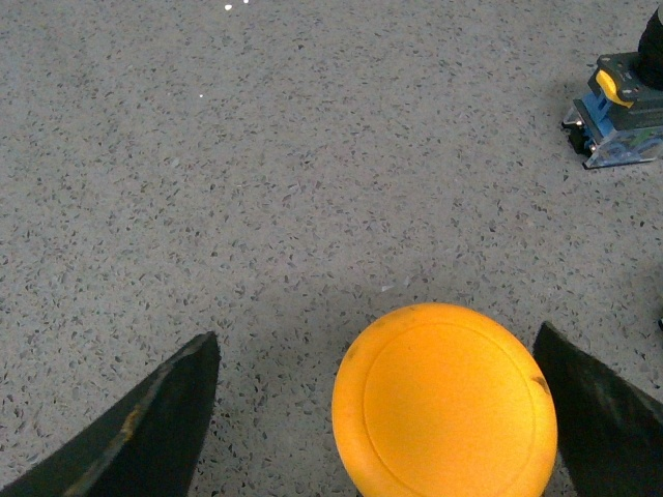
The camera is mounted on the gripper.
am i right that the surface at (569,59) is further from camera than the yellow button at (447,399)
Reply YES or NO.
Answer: YES
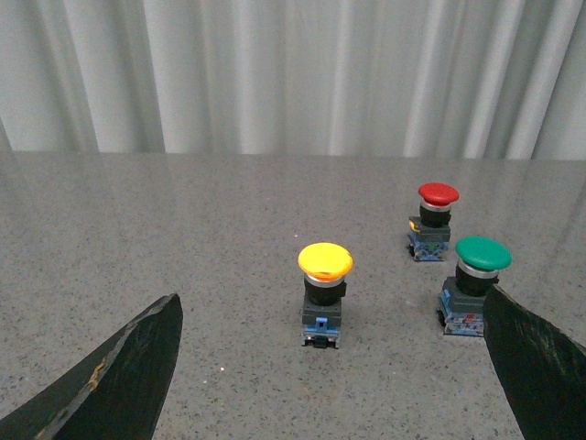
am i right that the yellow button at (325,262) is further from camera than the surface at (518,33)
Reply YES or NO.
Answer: NO
